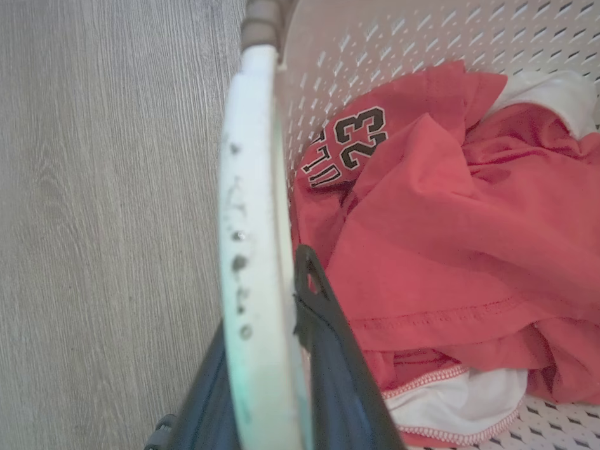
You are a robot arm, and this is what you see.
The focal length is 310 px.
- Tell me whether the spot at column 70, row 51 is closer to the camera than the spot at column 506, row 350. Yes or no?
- No.
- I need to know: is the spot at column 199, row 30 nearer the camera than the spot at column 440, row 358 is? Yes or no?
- No.
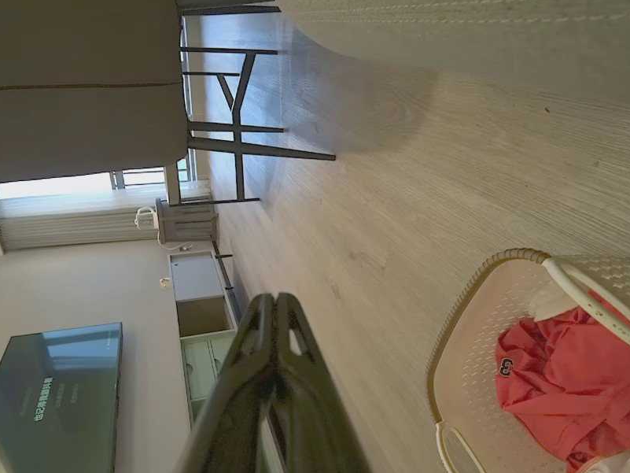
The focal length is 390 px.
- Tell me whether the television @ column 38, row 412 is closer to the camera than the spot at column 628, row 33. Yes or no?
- No.
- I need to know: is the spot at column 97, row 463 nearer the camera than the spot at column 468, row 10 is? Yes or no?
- No.
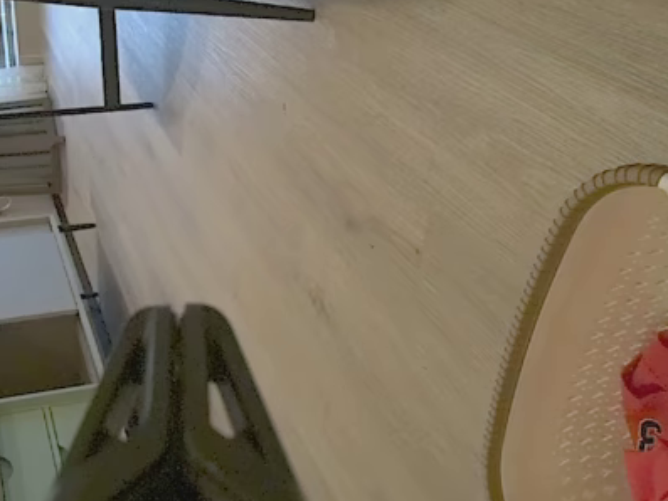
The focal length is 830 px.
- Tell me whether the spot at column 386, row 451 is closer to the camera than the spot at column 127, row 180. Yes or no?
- Yes.
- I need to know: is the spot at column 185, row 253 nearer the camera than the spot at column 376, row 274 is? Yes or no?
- No.
